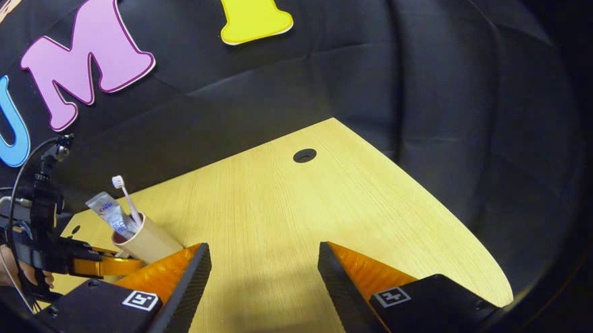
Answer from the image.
The toothpaste at (108,216) has a depth from the camera of 21 centimeters.
From the viewpoint of this photo, the desktop at (279,221) is 35 centimeters away.
From the viewpoint, pixel (132,145) is farther than pixel (241,253) by approximately 14 centimeters.
The distance of the desktop at (279,221) from the toothpaste at (108,216) is about 27 centimeters.
